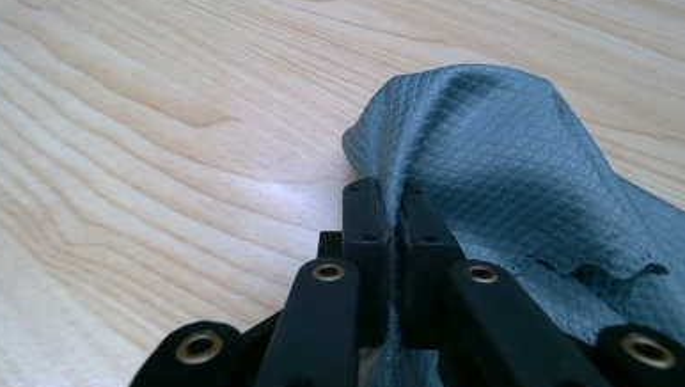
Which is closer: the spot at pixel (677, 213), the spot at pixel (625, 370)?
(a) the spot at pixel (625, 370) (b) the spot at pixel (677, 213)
(a) the spot at pixel (625, 370)
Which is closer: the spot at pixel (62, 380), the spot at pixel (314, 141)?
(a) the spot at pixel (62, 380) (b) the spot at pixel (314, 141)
(a) the spot at pixel (62, 380)
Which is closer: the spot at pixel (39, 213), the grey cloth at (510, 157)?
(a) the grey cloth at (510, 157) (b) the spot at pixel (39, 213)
(a) the grey cloth at (510, 157)
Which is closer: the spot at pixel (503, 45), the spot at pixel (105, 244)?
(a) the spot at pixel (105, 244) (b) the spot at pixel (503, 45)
(a) the spot at pixel (105, 244)
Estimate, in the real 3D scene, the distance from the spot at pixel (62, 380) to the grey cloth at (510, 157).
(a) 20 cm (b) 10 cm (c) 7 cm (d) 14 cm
(d) 14 cm
